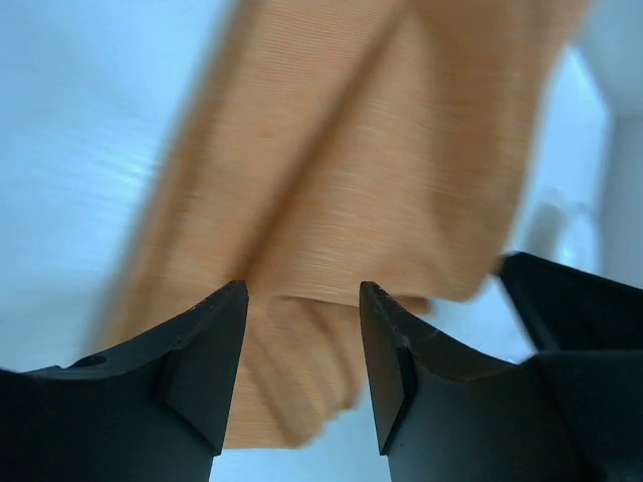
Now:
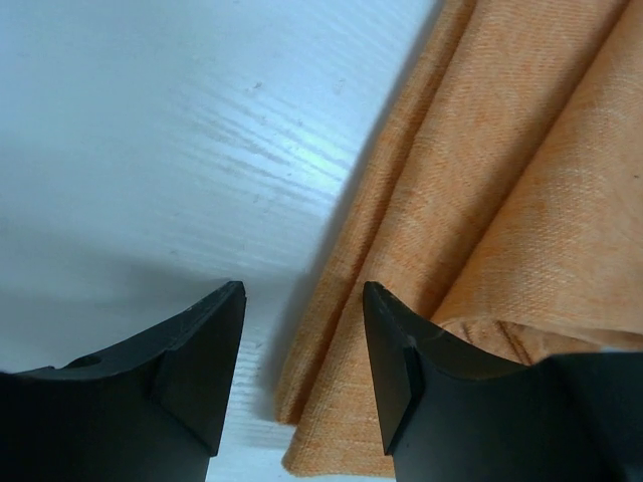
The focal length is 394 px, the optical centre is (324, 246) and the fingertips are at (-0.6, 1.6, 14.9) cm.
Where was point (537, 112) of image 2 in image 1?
[311, 127]
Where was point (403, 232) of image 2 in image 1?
[198, 231]
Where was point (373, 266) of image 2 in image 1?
[173, 262]
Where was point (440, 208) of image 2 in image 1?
[232, 208]
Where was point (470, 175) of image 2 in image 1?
[258, 181]
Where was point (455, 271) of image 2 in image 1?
[251, 260]
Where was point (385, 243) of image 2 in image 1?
[181, 241]
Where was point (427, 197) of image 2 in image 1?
[218, 199]
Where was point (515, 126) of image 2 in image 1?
[294, 138]
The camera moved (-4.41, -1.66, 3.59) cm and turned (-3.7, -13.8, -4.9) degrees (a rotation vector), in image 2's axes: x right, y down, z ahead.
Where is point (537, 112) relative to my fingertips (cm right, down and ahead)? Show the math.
Same point in image 1: (311, 127)
Lens distortion: small
Without the rotation = (311, 127) rotated by (3.7, 13.8, 4.9) degrees = (420, 99)
Disparity in x = 420 - 537 = -117 px
Pixels from centre = 420 - 324 = 96 px
Depth = (focal length * move right - pixels from centre * move ahead) / disparity = (394 * (-4.41) - 96 * 3.59) / (-117) = (-1737.54 - 344.64) / (-117) = -2082.18 / (-117) = 17.8 cm
Right of the camera = (x - centre x) * depth / focal length = (537 - 324) * 17.8 / 394 = 9.6 cm
Down from the camera = (y - centre y) * depth / focal length = (112 - 246) * 17.8 / 394 = -6.1 cm
Offset = (right, down, depth) - fingertips = (9.6, -6.1, 17.8) - (-0.6, 1.6, 14.9) = (10.2, -7.7, 2.9) cm
Is that point where the fingertips would close? no
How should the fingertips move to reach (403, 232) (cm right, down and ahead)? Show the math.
Same point in image 1: (198, 231)
Lens distortion: small
Without the rotation = (198, 231) rotated by (3.7, 13.8, 4.9) degrees = (299, 200)
Disparity in x = 299 - 403 = -104 px
Pixels from centre = 299 - 324 = -25 px
Depth = (focal length * move right - pixels from centre * move ahead) / disparity = (394 * (-4.41) - (-25) * 3.59) / (-104) = (-1737.54 - (-89.75)) / (-104) = -1647.79 / (-104) = 15.8 cm
Right of the camera = (x - centre x) * depth / focal length = (403 - 324) * 15.8 / 394 = 3.2 cm
Down from the camera = (y - centre y) * depth / focal length = (232 - 246) * 15.8 / 394 = -0.6 cm
Offset = (right, down, depth) - fingertips = (3.2, -0.6, 15.8) - (-0.6, 1.6, 14.9) = (3.8, -2.2, 0.9) cm
Is that point where the fingertips would close? no
